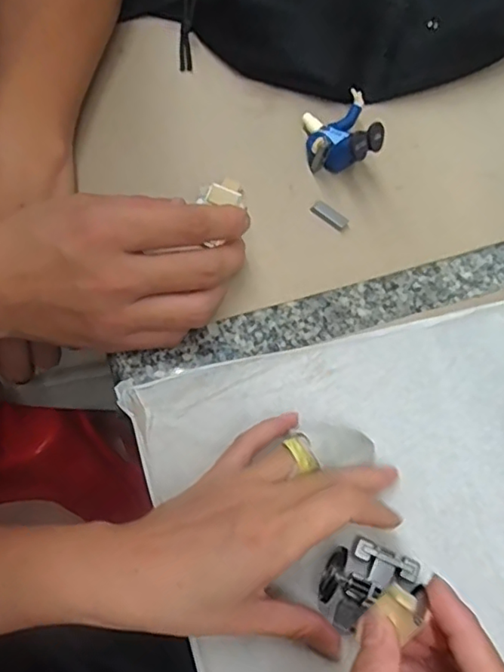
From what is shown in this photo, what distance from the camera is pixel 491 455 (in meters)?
0.307

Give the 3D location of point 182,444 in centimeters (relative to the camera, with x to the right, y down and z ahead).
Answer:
(-3.9, 6.1, 30.7)

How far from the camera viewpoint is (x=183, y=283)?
299 mm

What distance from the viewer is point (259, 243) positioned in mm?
358

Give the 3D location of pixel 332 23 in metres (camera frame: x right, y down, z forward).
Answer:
(0.051, -0.200, 0.397)

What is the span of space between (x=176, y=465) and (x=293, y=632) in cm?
10.5

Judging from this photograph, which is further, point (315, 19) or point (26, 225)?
point (315, 19)

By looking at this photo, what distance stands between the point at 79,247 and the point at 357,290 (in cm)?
16.2

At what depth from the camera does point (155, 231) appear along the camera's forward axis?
28.7 centimetres

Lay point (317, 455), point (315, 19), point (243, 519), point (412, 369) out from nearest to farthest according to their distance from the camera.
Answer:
point (243, 519), point (317, 455), point (412, 369), point (315, 19)

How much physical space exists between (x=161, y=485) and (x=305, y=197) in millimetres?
202

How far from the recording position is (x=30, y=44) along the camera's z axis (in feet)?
1.113

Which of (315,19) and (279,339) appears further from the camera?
(315,19)

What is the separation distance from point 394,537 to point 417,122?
0.898 ft

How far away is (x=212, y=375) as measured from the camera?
316mm

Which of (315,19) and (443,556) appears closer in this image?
(443,556)

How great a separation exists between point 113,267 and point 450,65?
280mm

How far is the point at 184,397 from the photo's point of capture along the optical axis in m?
0.312

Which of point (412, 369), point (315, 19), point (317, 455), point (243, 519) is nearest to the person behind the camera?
point (243, 519)

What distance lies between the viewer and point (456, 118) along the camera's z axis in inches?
16.00

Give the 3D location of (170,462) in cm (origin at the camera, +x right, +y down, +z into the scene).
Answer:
(-4.5, 7.0, 30.3)

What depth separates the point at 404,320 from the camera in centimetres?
33.7

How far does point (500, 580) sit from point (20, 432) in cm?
44.0
